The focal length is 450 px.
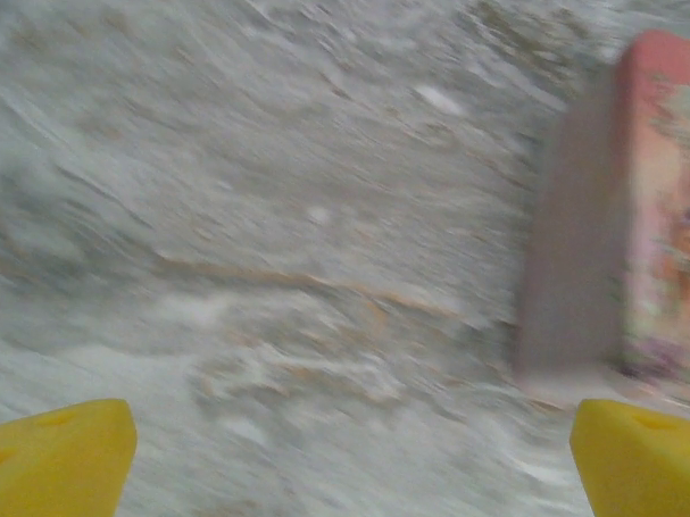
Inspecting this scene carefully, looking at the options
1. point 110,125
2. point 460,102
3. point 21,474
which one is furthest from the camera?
point 460,102

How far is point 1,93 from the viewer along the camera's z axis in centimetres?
23.6

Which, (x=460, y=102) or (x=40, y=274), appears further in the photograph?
(x=460, y=102)

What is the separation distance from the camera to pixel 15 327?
0.205m

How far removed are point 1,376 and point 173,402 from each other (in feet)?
0.249

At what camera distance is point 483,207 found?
268mm

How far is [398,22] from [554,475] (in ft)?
0.951

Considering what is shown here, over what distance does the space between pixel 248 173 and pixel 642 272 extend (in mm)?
193

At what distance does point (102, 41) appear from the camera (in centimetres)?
25.5

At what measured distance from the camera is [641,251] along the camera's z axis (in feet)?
0.570

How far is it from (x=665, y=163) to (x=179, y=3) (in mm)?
279

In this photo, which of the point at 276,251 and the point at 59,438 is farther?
the point at 276,251

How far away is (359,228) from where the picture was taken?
25.0cm

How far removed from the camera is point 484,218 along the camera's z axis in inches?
10.47

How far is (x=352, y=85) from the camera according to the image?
0.277 meters

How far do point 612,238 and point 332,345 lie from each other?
0.450 feet

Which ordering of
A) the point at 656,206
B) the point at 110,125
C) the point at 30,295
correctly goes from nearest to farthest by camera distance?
the point at 656,206
the point at 30,295
the point at 110,125

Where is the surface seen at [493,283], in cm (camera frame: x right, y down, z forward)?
(8.5, 1.4, 25.5)

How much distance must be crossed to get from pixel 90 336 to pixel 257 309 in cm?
7.9

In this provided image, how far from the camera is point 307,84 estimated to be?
27.1 centimetres

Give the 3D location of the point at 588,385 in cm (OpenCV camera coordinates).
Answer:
(10.2, 5.3, 18.5)

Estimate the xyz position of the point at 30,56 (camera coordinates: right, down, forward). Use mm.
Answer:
(-175, -112, 244)

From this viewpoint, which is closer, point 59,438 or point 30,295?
point 59,438
